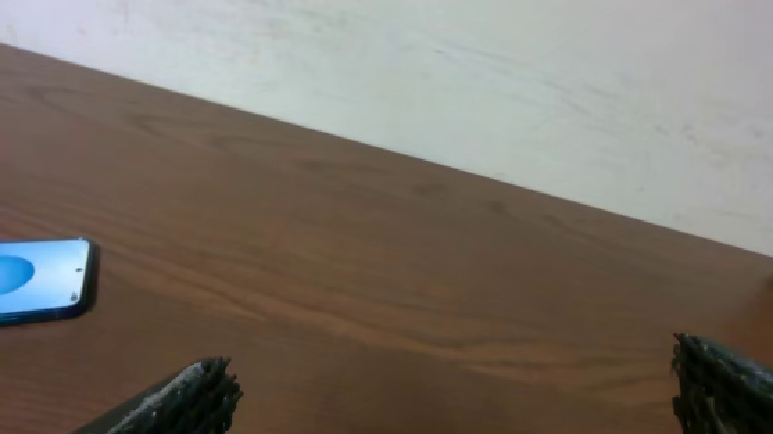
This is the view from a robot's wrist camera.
Question: How far are the fingers' ends from the phone?
a. 23.2 in b. 12.2 in c. 6.4 in
Answer: b.

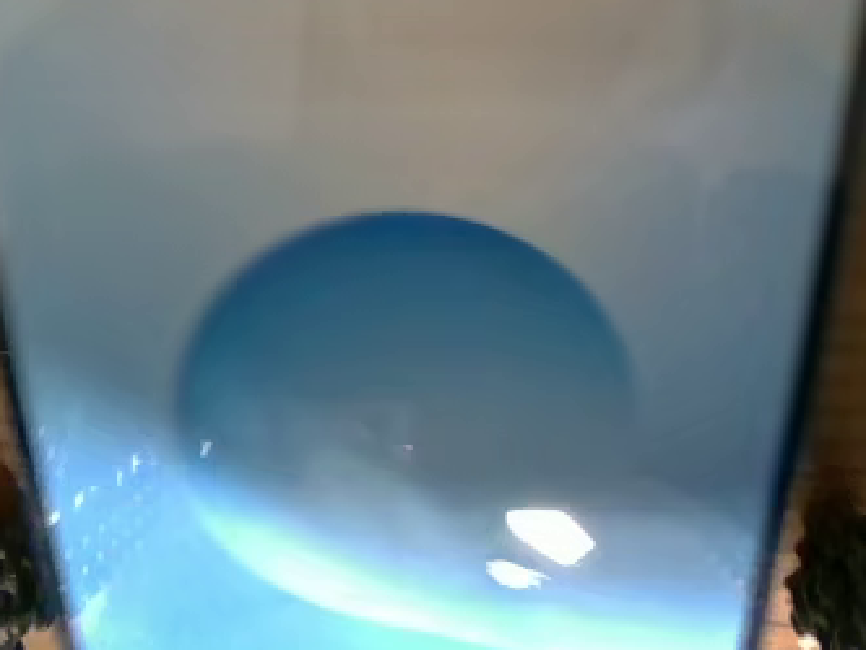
Question: How far are the fingers' ends from the phone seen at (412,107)?
a. 1.2 in b. 2.0 in c. 0.8 in d. 3.4 in
Answer: b.

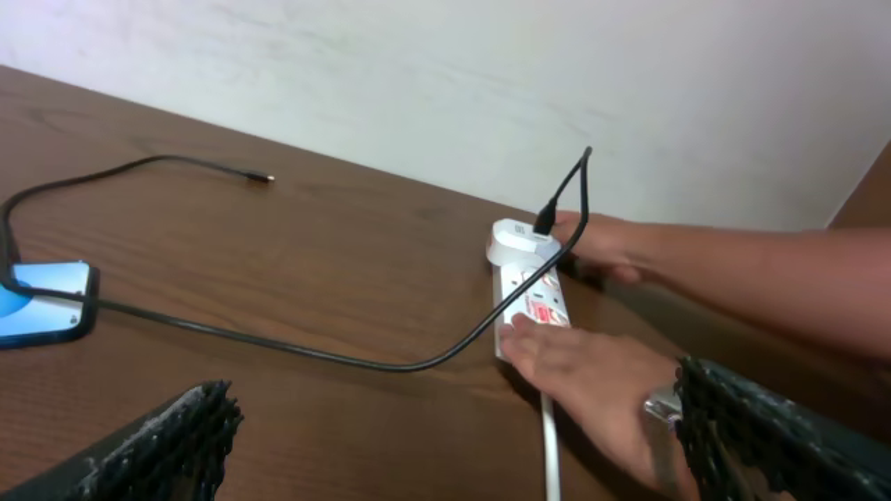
Question: How far are the fingers' ends from the white power strip?
a. 20.2 in b. 13.7 in c. 29.8 in
Answer: b.

